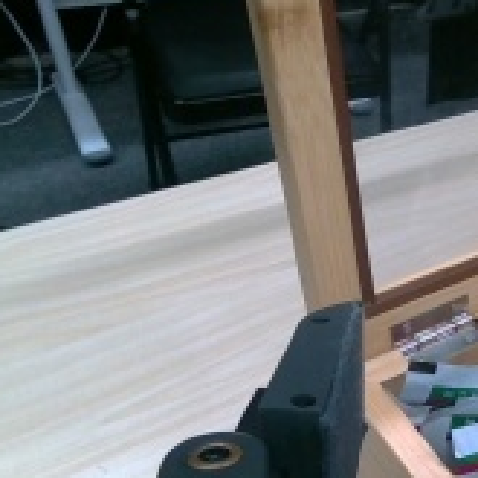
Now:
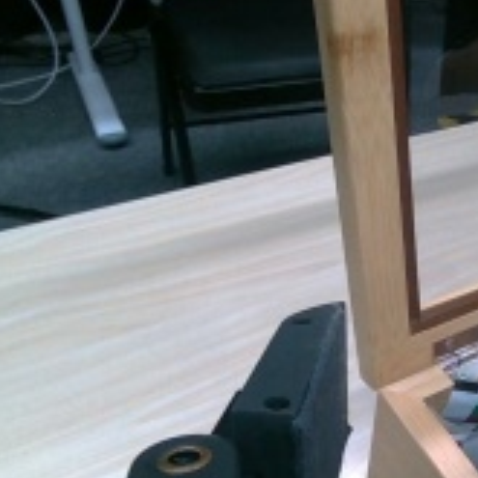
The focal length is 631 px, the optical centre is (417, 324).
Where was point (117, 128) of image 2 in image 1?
[102, 146]
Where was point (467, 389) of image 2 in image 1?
[422, 370]
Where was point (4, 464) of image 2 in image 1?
out of view
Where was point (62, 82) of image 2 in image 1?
[46, 102]
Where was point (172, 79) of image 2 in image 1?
[152, 93]
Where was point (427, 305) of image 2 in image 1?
[382, 288]
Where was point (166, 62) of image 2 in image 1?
[145, 76]
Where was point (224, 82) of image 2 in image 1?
[204, 94]
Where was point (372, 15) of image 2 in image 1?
out of view
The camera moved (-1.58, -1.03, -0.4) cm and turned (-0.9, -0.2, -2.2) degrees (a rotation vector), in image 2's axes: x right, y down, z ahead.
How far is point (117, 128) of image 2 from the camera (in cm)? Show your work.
Same point in image 1: (102, 146)
Lens distortion: small
Corrected for the turn = (102, 146) rotated by (0.9, 0.2, 2.2) degrees = (111, 124)
Disparity in x = 111 - 117 = -6 px, too small to triangulate
Depth ≈ 152.8 cm
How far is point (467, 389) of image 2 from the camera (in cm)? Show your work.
Same point in image 1: (422, 370)
Lens distortion: small
Corrected for the turn = (422, 370) rotated by (0.9, 0.2, 2.2) degrees = (423, 360)
Disparity in x = 423 - 467 = -44 px
Pixels from centre = 423 - 417 = 6 px
Depth = (focal length · move right - pixels from centre · move ahead) / disparity = (631 · (-1.58) - 6 · (-0.4)) / (-44) = (-996.98 - (-2.4)) / (-44) = -994.58 / (-44) = 22.6 cm
